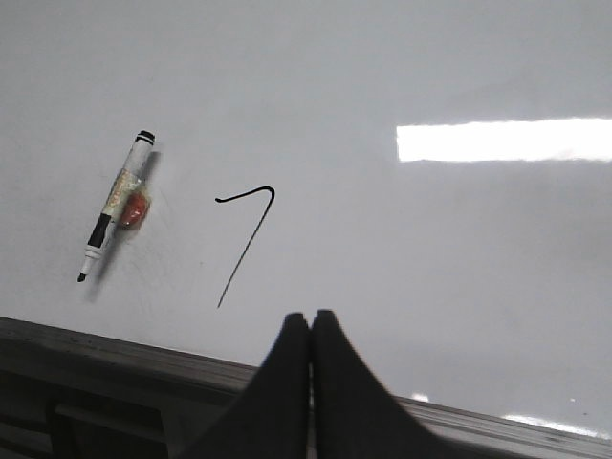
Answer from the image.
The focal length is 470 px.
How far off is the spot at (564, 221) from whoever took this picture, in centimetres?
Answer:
Roughly 29.8 centimetres.
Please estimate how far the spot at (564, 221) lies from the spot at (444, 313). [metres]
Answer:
About 0.095 metres apart.
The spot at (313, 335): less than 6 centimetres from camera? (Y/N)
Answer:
N.
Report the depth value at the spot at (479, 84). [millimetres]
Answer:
I'd estimate 349 millimetres.
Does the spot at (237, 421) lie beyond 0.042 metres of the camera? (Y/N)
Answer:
Y.
